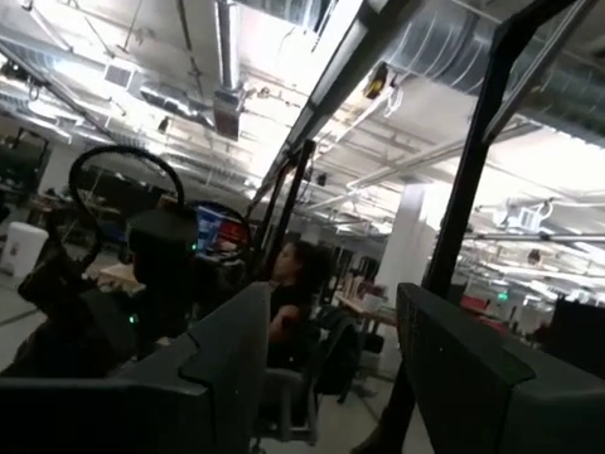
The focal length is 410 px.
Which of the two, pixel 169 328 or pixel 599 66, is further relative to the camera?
pixel 599 66

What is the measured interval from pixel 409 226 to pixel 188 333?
5.48 meters

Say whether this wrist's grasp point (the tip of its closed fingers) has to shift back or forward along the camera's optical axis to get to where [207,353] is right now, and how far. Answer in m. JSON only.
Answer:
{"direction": "back", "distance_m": 0.044}

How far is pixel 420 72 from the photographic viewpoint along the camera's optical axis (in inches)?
101.97

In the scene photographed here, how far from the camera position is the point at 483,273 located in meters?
5.61

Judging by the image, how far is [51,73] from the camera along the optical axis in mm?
5418

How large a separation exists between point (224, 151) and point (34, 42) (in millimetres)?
2595

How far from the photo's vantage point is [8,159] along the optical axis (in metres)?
5.44

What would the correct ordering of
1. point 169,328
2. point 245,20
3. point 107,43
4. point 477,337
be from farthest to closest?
point 107,43, point 245,20, point 169,328, point 477,337

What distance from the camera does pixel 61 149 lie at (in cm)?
566.8

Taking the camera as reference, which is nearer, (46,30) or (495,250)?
(46,30)

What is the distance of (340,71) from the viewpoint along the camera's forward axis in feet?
8.32

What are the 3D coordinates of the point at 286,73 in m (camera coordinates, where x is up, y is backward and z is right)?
(1.629, -4.343, -0.170)

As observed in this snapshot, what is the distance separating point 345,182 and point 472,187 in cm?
528.3

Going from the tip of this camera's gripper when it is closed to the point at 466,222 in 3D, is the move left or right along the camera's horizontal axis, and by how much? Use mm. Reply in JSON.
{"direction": "right", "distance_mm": 296}

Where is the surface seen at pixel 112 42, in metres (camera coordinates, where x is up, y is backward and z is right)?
(2.159, -4.738, -2.220)

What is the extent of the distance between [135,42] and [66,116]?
5.936 feet

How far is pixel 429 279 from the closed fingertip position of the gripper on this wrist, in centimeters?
68.2

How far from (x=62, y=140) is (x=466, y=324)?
262.75 inches

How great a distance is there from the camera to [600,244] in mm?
4845

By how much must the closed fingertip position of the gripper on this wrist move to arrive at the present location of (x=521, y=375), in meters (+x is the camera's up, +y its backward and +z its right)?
(-0.002, 0.049, 0.023)

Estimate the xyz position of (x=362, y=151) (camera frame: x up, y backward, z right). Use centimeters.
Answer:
(103.1, -562.7, 82.0)

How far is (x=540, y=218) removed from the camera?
5.04 meters

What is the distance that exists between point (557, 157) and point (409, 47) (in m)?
2.32

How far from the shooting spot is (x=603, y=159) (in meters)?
3.60

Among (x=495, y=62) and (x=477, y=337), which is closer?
(x=477, y=337)

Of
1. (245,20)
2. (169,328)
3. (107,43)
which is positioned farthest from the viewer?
(107,43)
